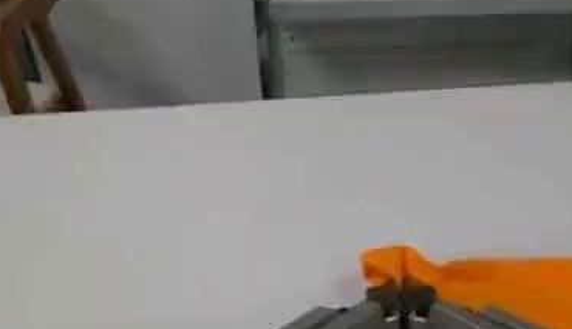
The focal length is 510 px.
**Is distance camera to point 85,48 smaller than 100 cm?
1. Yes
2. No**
2

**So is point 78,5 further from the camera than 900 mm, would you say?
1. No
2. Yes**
2

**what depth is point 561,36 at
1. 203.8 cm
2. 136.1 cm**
2

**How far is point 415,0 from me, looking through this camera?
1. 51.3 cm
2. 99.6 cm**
2

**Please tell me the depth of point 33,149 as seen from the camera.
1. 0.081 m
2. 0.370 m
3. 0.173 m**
2

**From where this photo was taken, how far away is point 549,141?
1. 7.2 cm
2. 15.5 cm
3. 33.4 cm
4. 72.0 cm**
3

